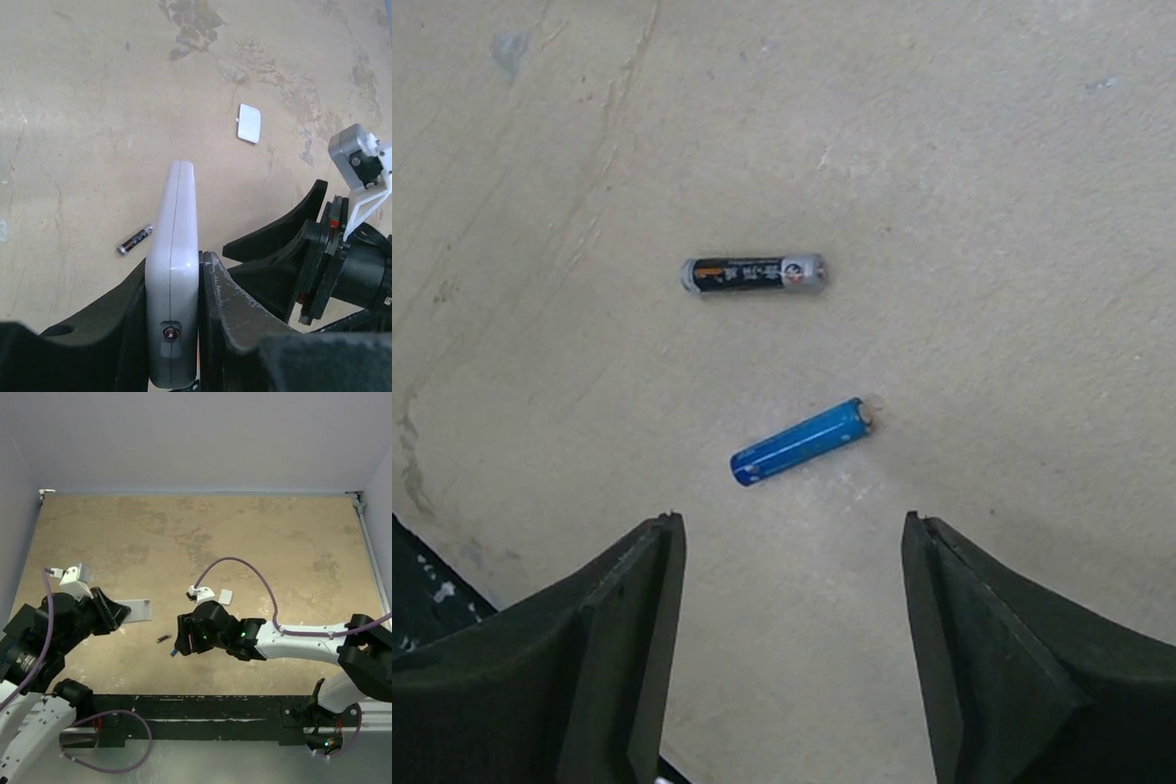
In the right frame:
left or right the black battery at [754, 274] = left
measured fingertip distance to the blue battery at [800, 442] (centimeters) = 5.2
